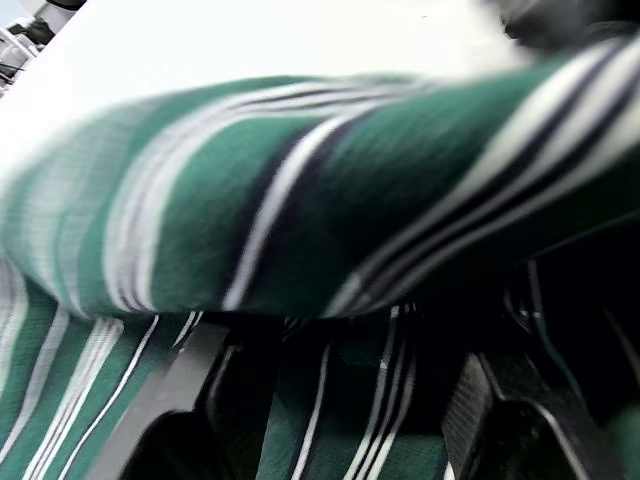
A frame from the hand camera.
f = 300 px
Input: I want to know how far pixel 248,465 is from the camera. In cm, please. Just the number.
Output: 6.4
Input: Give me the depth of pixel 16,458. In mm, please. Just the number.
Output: 95
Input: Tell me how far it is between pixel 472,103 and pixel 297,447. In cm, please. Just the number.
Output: 8.7
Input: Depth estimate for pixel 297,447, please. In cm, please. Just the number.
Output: 8.0
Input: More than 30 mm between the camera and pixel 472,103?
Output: Yes
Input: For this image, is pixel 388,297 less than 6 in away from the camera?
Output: Yes
